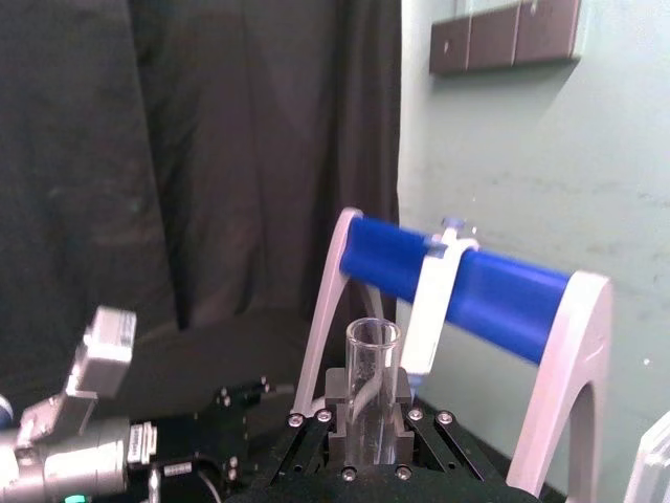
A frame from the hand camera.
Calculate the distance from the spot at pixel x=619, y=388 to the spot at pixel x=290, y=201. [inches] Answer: 25.9
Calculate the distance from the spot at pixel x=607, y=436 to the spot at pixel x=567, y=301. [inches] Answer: 22.5
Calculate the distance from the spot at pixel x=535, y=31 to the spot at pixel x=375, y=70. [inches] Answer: 11.6
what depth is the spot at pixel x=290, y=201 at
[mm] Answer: 832
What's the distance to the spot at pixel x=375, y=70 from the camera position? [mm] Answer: 808
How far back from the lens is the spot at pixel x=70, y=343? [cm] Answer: 67.4
